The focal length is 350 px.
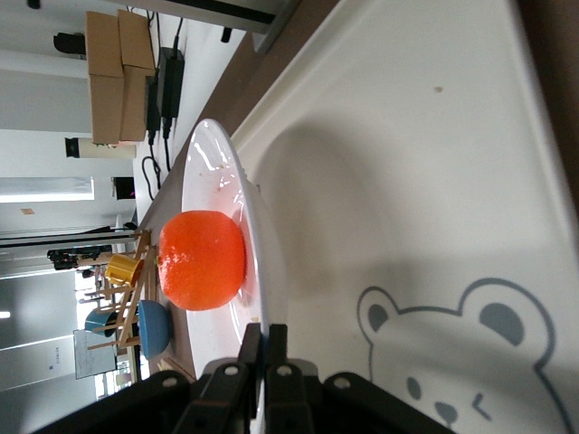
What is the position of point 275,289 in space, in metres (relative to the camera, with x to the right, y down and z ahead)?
(-0.008, 0.033, 0.163)

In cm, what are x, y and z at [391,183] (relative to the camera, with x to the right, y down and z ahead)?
(5.0, -1.7, 17.7)

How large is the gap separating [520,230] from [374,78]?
0.342ft

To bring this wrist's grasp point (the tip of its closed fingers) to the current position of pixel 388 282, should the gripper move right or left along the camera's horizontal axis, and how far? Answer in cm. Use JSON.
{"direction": "right", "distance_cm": 6.1}

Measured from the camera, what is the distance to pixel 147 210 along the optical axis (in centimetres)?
100.4

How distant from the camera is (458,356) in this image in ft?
0.482

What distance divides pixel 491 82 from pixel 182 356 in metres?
0.691

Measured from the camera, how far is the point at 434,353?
158 mm

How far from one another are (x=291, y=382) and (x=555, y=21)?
146 millimetres

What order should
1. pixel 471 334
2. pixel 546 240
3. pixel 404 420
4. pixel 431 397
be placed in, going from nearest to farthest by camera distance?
pixel 404 420 < pixel 546 240 < pixel 471 334 < pixel 431 397

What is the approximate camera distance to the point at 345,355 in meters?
0.217

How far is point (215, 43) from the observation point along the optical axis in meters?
0.414

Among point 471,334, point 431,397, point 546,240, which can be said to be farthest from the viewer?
point 431,397

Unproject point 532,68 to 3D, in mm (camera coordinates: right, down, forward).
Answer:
(83, -52, 119)

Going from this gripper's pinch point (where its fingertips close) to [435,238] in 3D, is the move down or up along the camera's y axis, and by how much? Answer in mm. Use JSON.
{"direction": "up", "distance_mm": 51}

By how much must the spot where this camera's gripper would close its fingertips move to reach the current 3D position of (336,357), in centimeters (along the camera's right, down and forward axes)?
(3.9, 3.0, 6.1)

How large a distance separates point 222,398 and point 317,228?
14.6cm

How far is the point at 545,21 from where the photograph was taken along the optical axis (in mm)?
116

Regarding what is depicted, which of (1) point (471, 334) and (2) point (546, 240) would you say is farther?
(1) point (471, 334)

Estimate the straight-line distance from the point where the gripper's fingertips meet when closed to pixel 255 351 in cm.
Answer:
3.1

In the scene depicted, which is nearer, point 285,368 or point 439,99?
point 285,368

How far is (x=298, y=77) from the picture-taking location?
0.241m

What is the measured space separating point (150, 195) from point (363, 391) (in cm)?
88.0

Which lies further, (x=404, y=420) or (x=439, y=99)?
(x=439, y=99)

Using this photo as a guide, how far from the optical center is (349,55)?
19.8cm

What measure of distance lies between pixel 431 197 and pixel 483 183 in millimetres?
25

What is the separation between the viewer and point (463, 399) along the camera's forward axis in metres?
0.145
